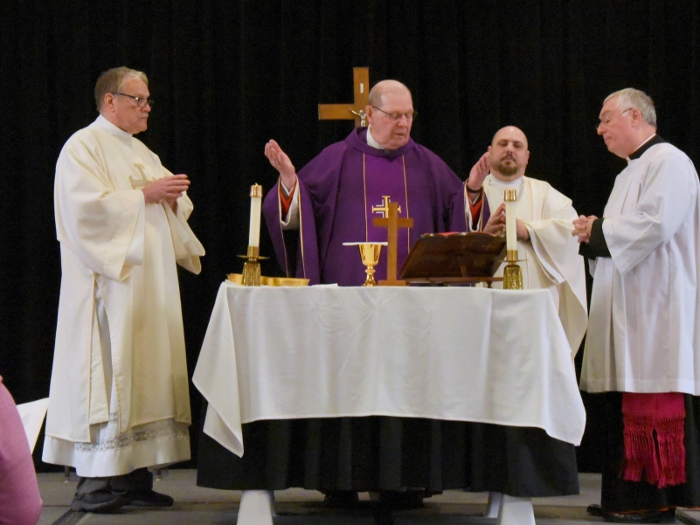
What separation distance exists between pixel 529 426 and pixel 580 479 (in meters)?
2.53

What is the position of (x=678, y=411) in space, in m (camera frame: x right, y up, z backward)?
(1.61, -0.73, -4.37)

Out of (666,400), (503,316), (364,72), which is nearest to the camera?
(503,316)

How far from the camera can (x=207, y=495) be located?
5.04m

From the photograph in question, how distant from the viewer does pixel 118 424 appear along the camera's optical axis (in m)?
4.39

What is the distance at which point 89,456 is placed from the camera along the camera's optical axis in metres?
4.40

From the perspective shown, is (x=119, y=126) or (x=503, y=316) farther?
(x=119, y=126)

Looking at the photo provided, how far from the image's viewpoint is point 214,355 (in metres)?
3.62

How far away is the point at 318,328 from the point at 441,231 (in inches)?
51.8

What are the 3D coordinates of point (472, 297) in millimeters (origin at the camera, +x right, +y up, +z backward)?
(499, -142, -3644)

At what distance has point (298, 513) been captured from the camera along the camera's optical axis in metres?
4.54

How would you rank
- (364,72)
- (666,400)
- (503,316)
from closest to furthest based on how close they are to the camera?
(503,316) < (666,400) < (364,72)

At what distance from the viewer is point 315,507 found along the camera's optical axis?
15.4ft

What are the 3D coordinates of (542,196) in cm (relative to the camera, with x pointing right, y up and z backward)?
(122, 42, -567)

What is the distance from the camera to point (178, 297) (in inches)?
192

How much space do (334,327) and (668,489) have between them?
77.8 inches

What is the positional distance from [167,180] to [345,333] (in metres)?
1.51

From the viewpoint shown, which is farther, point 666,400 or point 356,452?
point 666,400

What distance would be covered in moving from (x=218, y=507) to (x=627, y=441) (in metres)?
2.10

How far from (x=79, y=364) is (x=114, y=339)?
214mm

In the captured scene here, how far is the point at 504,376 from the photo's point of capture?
142 inches

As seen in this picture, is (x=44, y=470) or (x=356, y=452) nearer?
(x=356, y=452)

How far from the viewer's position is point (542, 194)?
5.67 metres
